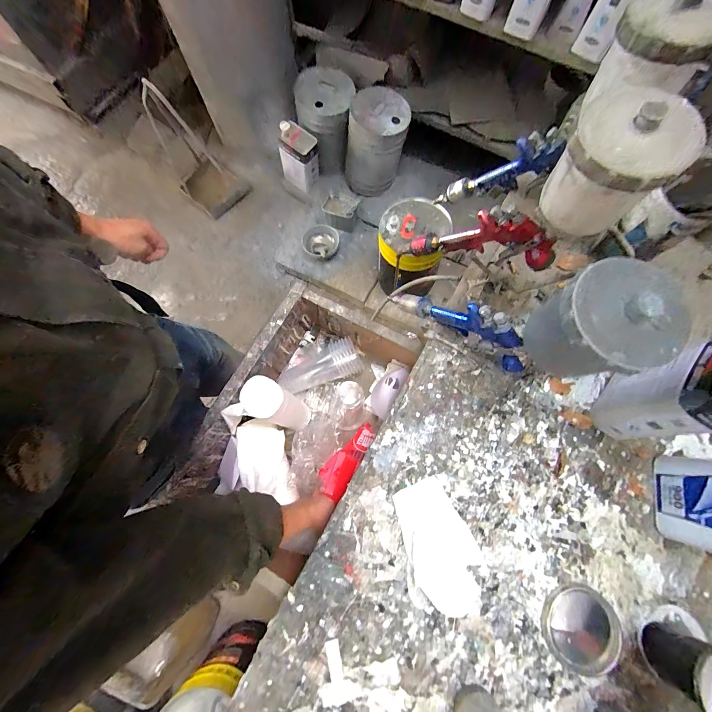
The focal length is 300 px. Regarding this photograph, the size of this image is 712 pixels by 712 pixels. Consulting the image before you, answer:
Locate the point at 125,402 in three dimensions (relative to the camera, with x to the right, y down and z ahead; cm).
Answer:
(-22.2, 4.5, 29.4)

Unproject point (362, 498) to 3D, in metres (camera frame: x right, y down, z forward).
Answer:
(0.010, 0.211, 0.449)

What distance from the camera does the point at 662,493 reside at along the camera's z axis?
1.411 ft

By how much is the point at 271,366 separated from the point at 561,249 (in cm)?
61.3

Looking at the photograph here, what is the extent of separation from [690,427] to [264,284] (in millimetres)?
1567

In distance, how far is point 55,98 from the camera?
160.3 cm

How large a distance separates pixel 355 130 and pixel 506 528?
1577 millimetres

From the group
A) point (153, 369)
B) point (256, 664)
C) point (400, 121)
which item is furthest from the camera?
point (400, 121)

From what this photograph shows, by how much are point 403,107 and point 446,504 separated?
64.15 inches

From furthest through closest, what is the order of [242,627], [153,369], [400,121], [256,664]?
[400,121]
[242,627]
[256,664]
[153,369]

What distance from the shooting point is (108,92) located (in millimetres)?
1634

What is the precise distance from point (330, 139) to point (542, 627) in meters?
1.80

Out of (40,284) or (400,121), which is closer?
(40,284)

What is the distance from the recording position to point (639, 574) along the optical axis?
0.41m

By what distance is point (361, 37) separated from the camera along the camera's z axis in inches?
54.49

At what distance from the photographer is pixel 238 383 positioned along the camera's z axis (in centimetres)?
59.2

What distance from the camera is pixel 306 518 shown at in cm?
48.1

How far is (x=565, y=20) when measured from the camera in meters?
0.98

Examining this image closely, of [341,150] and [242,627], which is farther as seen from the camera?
[341,150]

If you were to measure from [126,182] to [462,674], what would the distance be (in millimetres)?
2507

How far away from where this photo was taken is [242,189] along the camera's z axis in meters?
1.75

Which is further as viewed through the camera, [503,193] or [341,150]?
[341,150]

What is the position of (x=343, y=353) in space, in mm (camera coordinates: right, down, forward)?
(-28, -6, 693)
